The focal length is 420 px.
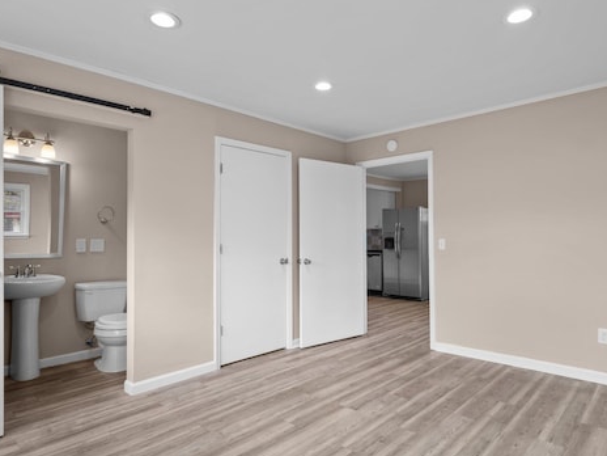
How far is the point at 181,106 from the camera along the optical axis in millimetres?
3536

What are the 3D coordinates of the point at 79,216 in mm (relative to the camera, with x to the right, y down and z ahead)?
(-2142, -100, 4153)

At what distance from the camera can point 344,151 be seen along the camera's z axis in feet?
16.9

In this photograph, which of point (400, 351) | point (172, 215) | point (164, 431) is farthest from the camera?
point (400, 351)

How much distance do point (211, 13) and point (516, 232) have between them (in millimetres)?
3000

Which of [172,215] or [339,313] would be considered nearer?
[172,215]

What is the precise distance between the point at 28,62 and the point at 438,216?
3549mm

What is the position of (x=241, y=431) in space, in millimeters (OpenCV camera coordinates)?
(-367, 1222, 2499)

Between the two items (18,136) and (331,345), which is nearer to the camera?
(18,136)

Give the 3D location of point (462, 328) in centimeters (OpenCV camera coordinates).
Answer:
(156, 98, 400)

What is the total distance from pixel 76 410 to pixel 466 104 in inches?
154

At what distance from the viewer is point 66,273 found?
4.04 meters

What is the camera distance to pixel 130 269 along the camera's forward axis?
10.6 ft

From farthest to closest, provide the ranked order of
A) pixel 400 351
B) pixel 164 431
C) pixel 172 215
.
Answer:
pixel 400 351 > pixel 172 215 > pixel 164 431

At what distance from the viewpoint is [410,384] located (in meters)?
3.22

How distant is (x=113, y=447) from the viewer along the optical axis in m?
2.35

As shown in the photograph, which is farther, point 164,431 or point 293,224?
point 293,224

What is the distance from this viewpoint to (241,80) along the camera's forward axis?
327cm

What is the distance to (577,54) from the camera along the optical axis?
8.87 ft

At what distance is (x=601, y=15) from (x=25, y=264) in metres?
4.62

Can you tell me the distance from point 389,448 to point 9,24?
3164 millimetres

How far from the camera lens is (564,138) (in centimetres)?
339

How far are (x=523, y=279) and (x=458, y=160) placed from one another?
1.29 metres
